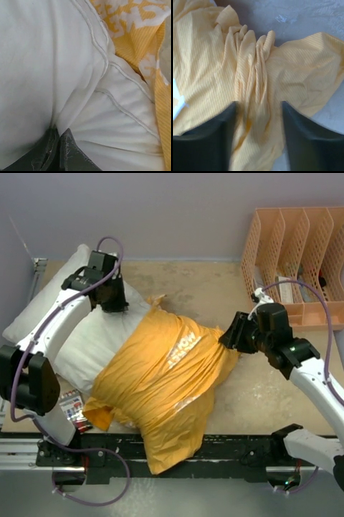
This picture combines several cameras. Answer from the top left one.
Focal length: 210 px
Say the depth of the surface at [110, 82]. roughly 7 in
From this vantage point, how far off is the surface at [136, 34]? roughly 8 in
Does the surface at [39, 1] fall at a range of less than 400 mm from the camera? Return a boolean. true
